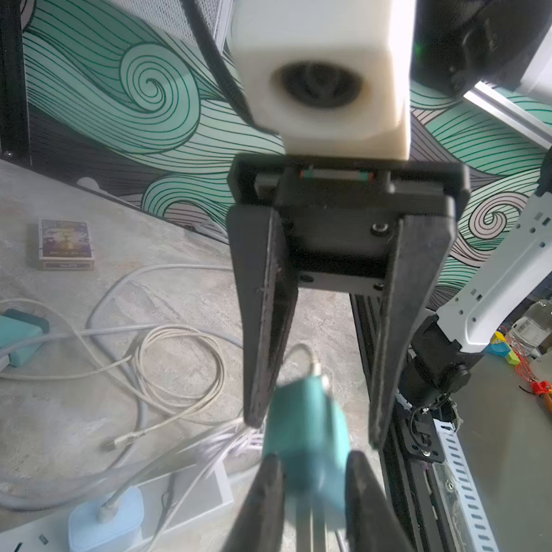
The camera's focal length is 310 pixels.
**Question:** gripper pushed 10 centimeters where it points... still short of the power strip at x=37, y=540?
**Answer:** No.

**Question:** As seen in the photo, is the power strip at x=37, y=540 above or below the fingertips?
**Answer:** Below.

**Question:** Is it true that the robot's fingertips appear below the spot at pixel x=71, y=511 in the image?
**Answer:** No.

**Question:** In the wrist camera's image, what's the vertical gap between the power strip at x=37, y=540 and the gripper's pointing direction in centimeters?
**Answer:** down: 16

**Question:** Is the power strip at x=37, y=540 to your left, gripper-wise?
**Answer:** Yes.

